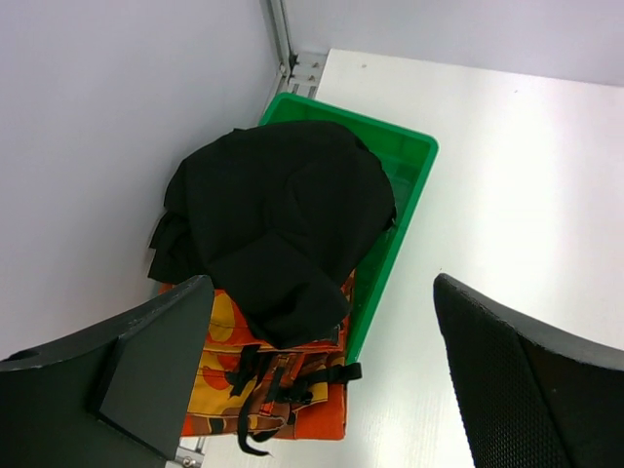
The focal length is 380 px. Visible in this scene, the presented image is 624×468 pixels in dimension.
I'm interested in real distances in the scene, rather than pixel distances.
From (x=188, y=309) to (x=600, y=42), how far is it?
26.21 inches

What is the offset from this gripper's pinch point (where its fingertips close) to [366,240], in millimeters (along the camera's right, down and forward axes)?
(56, -12, 294)

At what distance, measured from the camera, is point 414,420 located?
446mm

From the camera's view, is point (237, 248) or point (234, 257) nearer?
point (234, 257)

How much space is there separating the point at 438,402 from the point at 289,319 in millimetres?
233

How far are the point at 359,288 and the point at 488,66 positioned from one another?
42.1 cm

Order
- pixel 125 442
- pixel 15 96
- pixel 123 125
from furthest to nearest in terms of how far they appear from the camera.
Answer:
pixel 123 125
pixel 15 96
pixel 125 442

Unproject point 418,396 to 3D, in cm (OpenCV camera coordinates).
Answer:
(12.2, 19.4, 45.5)

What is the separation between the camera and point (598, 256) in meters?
0.495

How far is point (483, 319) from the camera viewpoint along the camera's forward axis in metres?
0.103

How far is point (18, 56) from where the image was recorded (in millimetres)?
244

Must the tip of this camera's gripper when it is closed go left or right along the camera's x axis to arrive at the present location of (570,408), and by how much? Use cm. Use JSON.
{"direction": "right", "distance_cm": 4.3}

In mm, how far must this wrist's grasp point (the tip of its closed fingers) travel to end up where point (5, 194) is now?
241

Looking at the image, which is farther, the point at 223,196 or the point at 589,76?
the point at 589,76

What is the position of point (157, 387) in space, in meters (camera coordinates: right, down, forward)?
(-0.043, 0.041, 0.102)

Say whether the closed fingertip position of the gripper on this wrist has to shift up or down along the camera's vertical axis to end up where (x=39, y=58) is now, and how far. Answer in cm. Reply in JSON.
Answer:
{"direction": "up", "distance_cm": 14.0}

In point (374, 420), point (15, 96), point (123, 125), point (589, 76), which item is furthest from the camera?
point (589, 76)

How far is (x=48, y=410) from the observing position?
6.3 centimetres

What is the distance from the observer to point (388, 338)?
48.1cm

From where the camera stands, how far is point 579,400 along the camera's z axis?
0.208 ft

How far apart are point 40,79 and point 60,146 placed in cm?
4.9

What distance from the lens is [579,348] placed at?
0.253 feet

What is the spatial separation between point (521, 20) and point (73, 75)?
559mm

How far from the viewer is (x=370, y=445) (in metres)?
0.441

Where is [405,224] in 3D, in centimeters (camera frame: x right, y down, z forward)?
(10.9, -1.2, 47.3)

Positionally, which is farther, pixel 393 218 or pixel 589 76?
pixel 589 76

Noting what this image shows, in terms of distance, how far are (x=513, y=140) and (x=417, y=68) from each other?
7.67 inches
